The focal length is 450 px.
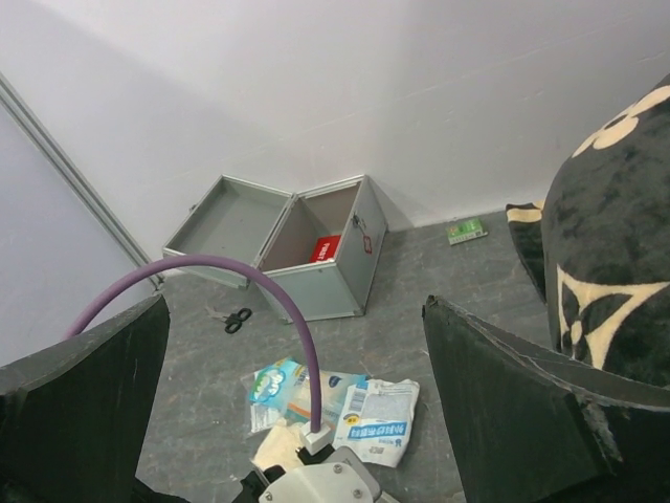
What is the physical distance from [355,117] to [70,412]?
75.9 cm

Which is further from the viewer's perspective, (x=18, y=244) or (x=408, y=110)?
(x=18, y=244)

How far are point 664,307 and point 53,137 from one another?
112.4 centimetres

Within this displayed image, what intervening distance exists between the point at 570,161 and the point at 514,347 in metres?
0.512

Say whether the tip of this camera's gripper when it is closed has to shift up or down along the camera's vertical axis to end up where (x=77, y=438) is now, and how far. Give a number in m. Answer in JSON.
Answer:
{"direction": "down", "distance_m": 0.020}

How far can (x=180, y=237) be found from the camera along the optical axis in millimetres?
785

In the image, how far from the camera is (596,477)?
6.7 centimetres

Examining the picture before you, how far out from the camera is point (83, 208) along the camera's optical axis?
104.6 centimetres

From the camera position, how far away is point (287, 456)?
22.28 inches

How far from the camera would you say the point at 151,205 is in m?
1.045

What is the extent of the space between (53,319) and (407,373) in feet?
2.570

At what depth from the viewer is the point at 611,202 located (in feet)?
1.376

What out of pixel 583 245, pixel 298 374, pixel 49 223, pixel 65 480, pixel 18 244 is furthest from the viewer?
pixel 49 223

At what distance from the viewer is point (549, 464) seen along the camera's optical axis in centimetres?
7.8

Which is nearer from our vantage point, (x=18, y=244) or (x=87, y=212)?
(x=18, y=244)

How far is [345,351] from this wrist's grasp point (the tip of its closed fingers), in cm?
55.6

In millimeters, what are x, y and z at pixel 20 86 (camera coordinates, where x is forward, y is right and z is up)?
(910, -672, 353)

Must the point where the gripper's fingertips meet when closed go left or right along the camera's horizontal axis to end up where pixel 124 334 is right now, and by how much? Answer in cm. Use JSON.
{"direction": "left", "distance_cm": 3.9}

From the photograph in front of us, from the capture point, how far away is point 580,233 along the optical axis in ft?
1.428

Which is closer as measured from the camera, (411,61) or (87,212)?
(411,61)

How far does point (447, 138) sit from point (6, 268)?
2.927 ft

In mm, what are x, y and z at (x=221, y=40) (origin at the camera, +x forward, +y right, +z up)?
(754, -193, 359)

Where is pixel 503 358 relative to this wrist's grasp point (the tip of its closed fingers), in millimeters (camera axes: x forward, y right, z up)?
(-53, 48, -5)

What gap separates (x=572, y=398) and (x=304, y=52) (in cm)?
75.6

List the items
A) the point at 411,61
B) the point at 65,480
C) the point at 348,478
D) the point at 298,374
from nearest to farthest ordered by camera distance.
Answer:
the point at 65,480
the point at 348,478
the point at 298,374
the point at 411,61

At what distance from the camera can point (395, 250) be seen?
83.6 cm

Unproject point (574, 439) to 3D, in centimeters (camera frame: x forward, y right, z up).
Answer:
(7.1, 3.6, -2.9)
